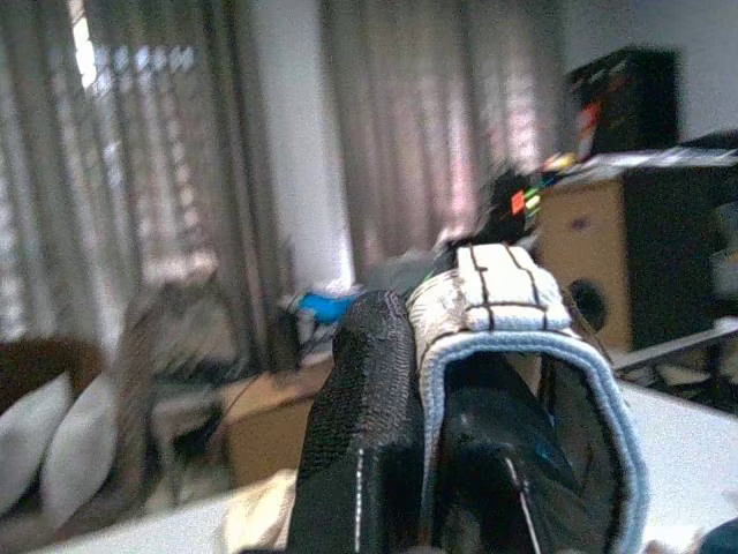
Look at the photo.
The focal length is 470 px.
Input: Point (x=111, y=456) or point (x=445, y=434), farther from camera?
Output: I'd go with point (x=111, y=456).
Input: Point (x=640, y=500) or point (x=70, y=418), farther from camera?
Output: I'd go with point (x=70, y=418).
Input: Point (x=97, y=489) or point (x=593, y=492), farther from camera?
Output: I'd go with point (x=97, y=489).
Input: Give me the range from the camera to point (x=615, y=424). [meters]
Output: Somewhere near 0.067 metres.
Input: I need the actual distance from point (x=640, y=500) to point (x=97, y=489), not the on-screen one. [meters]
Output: Close to 1.225 metres.
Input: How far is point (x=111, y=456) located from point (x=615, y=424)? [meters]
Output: Roughly 1.208 metres.
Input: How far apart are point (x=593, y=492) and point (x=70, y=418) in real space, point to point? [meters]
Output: I'd say 1.256 metres.
